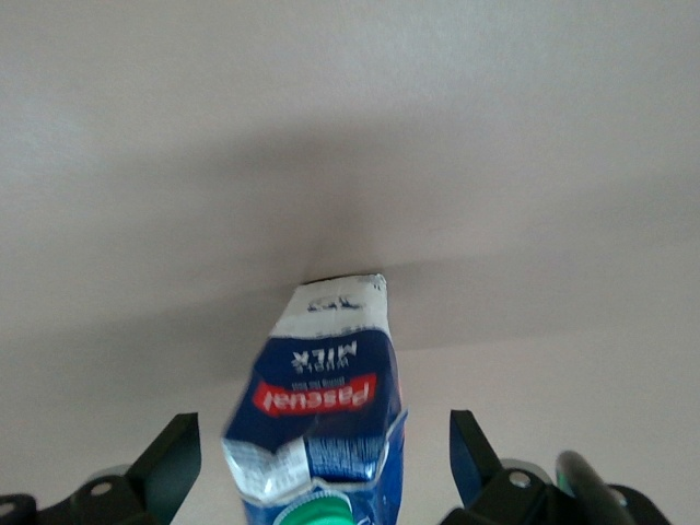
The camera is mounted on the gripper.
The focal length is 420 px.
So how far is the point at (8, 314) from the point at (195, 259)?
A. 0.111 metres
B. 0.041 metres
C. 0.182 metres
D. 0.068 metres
C.
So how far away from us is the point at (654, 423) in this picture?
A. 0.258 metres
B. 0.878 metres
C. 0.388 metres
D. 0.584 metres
C.
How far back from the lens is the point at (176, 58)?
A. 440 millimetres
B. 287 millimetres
B.
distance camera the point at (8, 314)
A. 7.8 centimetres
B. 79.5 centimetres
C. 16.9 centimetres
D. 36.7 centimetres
D.
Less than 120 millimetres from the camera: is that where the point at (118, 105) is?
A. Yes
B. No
B.
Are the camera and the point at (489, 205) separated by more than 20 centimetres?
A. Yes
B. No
A.
